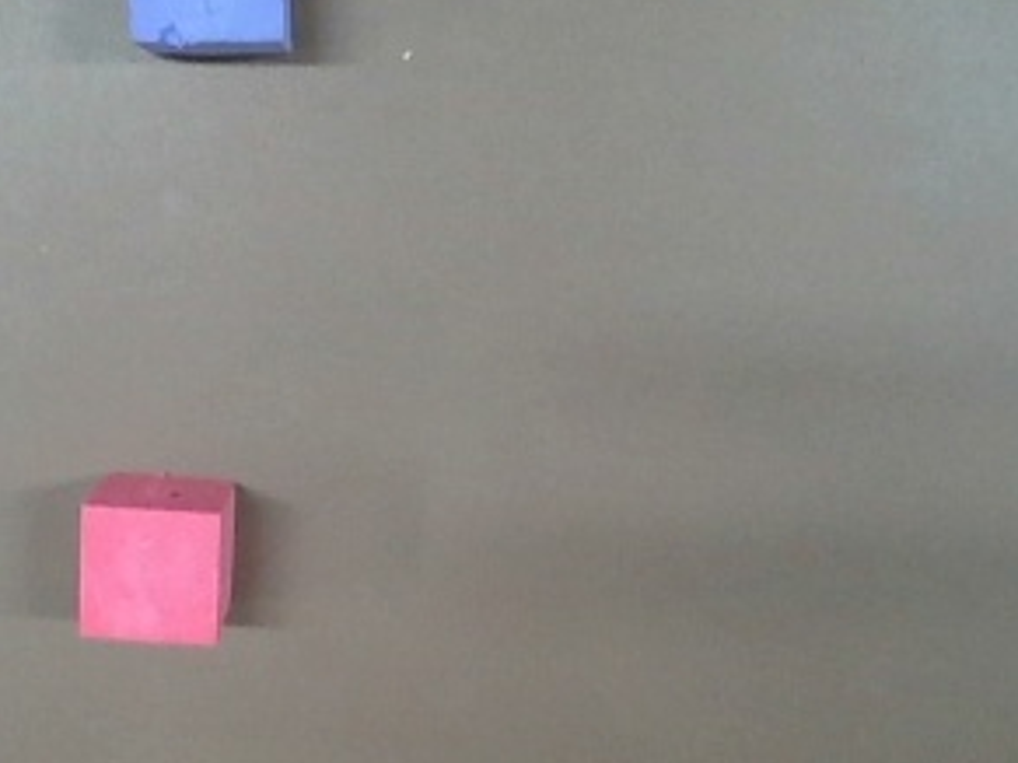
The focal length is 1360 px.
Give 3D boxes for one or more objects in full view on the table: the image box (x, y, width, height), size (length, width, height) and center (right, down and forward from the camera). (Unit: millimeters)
- pink cube: [80, 472, 158, 172], [68, 64, 62], [-151, 73, 588] mm

